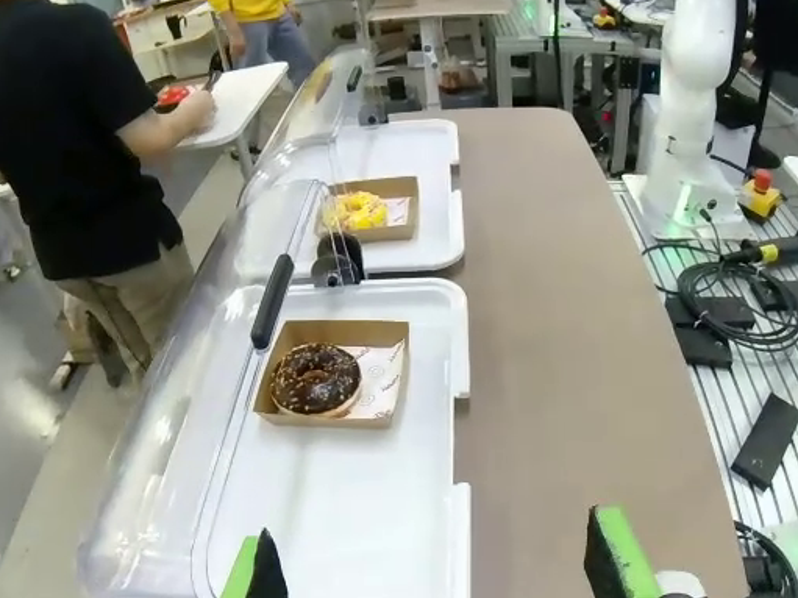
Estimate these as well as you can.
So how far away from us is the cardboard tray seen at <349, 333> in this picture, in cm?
Somewhere near 62.1 centimeters.
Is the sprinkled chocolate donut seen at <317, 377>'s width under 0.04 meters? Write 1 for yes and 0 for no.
0
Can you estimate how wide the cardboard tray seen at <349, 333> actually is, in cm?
Maybe 14.7 centimeters.
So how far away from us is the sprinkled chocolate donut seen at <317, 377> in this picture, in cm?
Roughly 57.2 centimeters.
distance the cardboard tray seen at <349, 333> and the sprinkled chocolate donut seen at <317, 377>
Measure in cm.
That's roughly 7.4 centimeters.
